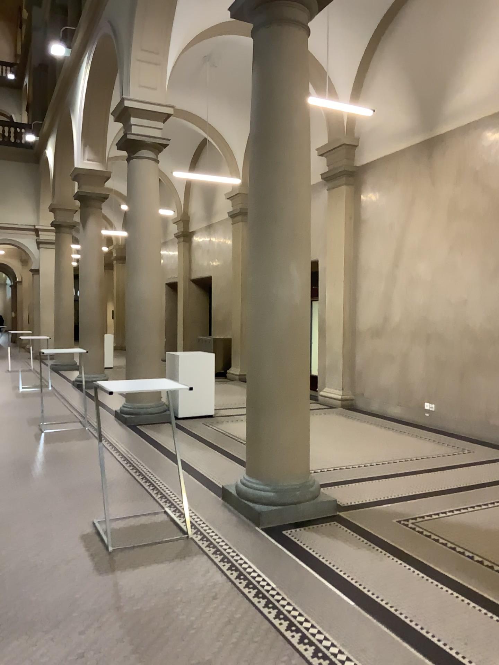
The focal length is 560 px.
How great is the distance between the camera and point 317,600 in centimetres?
314

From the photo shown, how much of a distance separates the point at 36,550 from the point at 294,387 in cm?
218

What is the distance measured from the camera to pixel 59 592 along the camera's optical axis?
321 cm

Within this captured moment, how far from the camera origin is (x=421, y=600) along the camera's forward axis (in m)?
3.15

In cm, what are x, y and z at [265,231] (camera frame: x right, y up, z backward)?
(13, 75, -444)

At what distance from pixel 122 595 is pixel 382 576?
5.15ft

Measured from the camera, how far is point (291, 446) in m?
4.45

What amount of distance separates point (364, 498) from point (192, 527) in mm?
1534

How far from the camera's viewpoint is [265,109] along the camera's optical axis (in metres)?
4.45

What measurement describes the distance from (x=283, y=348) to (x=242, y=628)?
6.91 ft

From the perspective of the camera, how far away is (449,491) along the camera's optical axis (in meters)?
4.91

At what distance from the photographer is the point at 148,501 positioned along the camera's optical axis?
15.5 feet

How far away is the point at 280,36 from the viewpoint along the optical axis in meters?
4.42

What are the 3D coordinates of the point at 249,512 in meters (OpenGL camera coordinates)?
(0.01, -1.45, -4.32)

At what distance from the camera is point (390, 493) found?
488cm

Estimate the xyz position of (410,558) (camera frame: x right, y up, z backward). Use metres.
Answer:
(1.08, -1.55, -3.70)

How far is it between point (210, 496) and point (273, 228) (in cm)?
235
